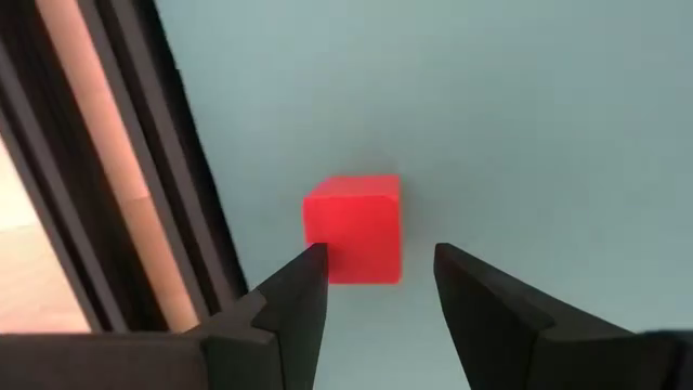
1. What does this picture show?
A red block sits on a plain pale blue-green surface near the two dark fingers of a gripper, with dark strips along the left side.
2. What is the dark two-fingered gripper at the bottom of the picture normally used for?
It is used for grasping and holding objects.
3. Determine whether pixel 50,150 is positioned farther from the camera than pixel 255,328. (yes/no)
Yes.
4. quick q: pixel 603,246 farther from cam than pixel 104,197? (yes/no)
No.
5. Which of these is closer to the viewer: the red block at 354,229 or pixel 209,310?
red block at 354,229
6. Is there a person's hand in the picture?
No, there isn't.
